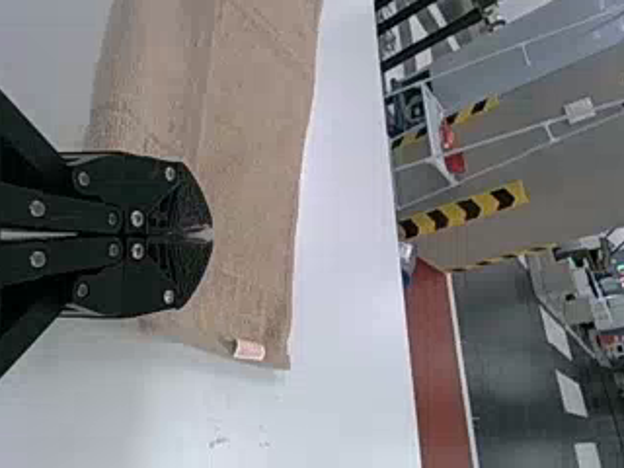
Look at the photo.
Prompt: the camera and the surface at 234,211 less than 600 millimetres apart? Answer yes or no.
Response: Yes

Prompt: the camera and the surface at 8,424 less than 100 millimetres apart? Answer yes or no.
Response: No

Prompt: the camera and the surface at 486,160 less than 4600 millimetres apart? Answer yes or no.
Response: Yes

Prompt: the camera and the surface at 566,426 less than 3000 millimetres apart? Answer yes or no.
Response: No

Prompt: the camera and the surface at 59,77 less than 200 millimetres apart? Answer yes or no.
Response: No

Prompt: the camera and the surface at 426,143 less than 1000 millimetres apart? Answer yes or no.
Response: No

